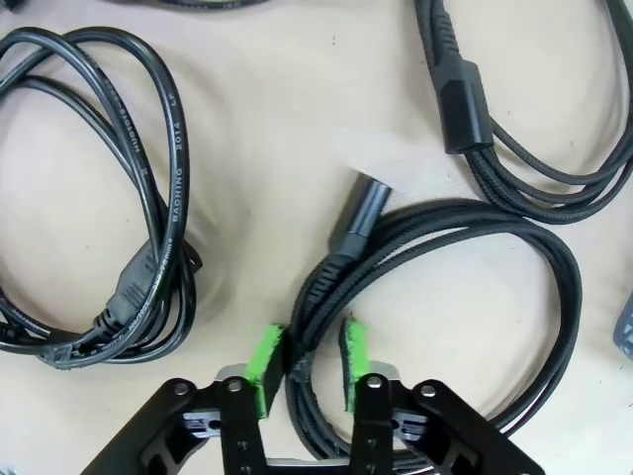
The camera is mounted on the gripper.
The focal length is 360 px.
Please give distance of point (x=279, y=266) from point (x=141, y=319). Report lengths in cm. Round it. Approximately 6 centimetres.
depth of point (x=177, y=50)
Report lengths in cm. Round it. Approximately 12 centimetres.
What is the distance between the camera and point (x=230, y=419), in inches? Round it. Approximately 3 inches.
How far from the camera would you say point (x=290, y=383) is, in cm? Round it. Approximately 16 centimetres.
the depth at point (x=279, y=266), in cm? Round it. Approximately 15 centimetres.
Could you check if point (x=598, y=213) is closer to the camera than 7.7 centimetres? No.
